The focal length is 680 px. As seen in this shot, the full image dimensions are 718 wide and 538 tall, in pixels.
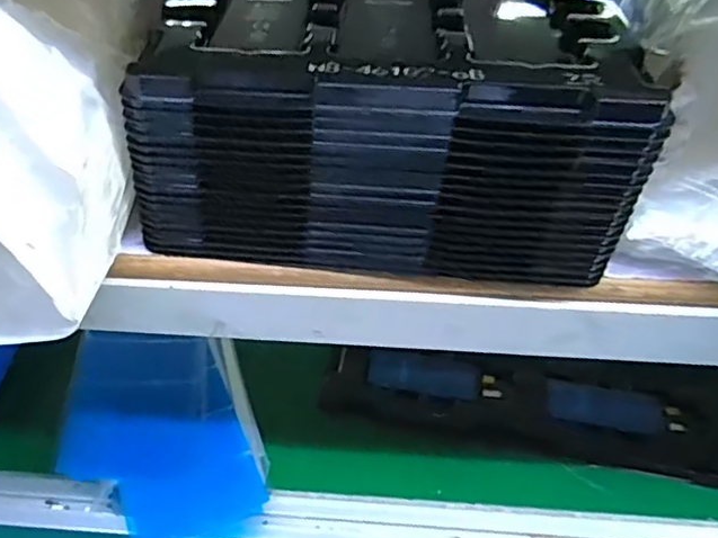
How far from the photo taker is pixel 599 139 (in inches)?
12.26

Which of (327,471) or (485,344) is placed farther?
(327,471)

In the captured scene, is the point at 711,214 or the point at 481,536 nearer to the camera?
the point at 711,214

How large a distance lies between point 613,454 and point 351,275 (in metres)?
0.323

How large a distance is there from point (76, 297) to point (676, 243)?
285 mm

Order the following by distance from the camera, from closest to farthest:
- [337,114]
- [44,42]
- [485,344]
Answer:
[44,42] → [337,114] → [485,344]

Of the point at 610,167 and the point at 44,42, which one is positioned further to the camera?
the point at 610,167

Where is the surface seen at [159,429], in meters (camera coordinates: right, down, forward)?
(-0.146, 0.118, 0.475)

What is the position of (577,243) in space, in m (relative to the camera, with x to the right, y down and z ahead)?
(0.103, -0.012, 0.348)

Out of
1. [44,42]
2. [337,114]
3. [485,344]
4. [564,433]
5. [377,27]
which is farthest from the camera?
[564,433]

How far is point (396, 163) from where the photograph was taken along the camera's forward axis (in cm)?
31.7

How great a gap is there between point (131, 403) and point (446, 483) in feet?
0.818

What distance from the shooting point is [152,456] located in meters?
0.459

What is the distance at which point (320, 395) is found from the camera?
0.584 meters

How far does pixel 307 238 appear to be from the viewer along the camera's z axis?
34.4 cm

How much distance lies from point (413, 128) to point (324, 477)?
320mm

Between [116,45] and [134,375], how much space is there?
0.269m

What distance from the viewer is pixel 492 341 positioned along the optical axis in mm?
379

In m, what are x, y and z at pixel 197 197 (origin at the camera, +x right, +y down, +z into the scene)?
(-0.080, -0.036, 0.331)

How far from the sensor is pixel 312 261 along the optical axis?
0.352 m

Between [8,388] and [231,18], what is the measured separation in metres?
0.460

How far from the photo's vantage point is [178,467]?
0.459 metres

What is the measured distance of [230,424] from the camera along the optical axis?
49.1 centimetres
